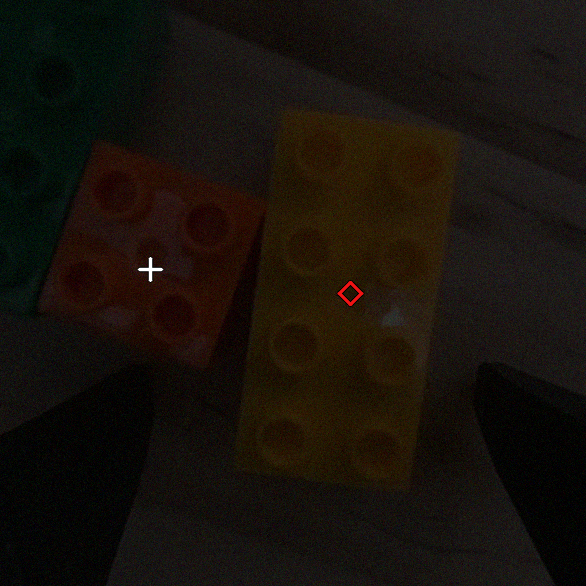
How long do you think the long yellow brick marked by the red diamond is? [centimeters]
~6.0 cm.

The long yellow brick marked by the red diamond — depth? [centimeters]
~8.7 cm.

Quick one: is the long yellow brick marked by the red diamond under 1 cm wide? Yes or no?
No.

